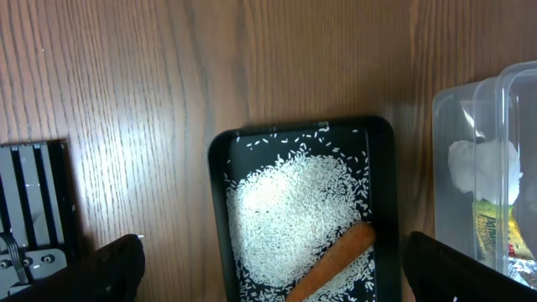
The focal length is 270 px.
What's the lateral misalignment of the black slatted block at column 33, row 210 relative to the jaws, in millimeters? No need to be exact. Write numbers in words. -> left two hundred thirty-one millimetres
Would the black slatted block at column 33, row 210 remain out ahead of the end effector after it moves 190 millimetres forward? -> no
